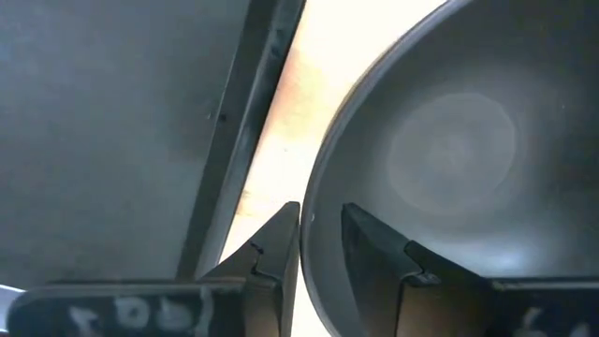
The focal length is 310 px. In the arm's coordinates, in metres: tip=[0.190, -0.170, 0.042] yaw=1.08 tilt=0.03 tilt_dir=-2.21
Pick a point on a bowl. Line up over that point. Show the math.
Bowl: pixel (449, 149)
Spot straight below the gripper: (322, 171)
Offset right in the picture ≈ 0.059 m
Offset up in the picture ≈ 0.015 m
Picture right, in the arm's axes = (cos(yaw), sin(yaw)) = (cos(1.08), sin(1.08)) = (0.471, 0.882)
Picture up, in the arm's axes = (-sin(yaw), cos(yaw)) = (-0.882, 0.471)
Move = offset right * picture right + offset up * picture up = 0.059 * (0.471, 0.882) + 0.015 * (-0.882, 0.471) = (0.015, 0.059) m
Target = tip + move = (0.190, -0.170) + (0.015, 0.059) = (0.205, -0.111) m
Length of the move = sqrt(0.015^2 + 0.059^2) = 0.061 m
Lined up before moving (within 0.02 m)? 0.061 >= 0.02, so no
